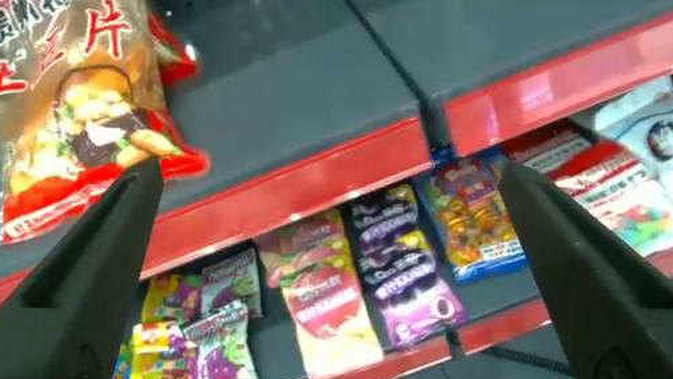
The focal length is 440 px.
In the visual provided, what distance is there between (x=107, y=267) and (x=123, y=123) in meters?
0.249

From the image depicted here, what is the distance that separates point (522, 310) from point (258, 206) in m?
0.465

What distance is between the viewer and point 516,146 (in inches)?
30.16

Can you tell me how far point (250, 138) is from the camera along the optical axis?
12.98 inches

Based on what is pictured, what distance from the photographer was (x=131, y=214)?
0.097 metres

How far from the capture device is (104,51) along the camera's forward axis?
12.42 inches

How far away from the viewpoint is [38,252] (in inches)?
12.21

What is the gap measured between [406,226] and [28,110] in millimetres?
534

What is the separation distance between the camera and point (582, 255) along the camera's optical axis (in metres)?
0.096

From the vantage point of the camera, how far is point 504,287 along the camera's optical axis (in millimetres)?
631

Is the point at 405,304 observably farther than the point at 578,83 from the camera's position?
Yes

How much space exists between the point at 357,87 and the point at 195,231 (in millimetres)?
161

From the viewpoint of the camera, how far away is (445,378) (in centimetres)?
93.3

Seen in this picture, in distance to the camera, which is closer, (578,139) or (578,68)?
(578,68)

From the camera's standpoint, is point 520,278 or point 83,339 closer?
point 83,339

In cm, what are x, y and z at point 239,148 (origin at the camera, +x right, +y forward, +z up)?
(-7.3, 32.4, 3.0)

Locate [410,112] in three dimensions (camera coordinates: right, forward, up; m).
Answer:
(0.050, 0.306, 0.052)

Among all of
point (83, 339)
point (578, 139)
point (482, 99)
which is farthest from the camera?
point (578, 139)

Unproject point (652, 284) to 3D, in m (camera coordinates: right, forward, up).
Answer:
(0.060, 0.089, -0.018)

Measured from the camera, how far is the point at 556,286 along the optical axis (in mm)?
106

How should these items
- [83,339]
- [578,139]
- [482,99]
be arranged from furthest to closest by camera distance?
[578,139] → [482,99] → [83,339]

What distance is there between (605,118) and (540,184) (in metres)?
0.695

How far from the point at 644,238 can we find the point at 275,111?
0.560 metres
